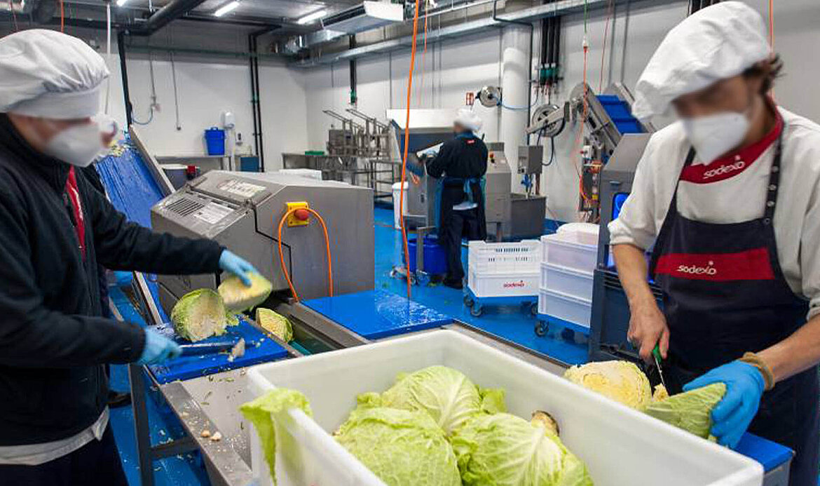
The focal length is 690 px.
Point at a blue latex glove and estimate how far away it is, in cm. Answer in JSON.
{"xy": [733, 399], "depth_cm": 122.4}
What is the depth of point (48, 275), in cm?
156.3
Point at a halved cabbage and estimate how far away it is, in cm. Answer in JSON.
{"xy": [614, 381], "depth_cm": 145.0}
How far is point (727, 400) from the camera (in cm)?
121.7
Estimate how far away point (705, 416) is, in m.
1.21
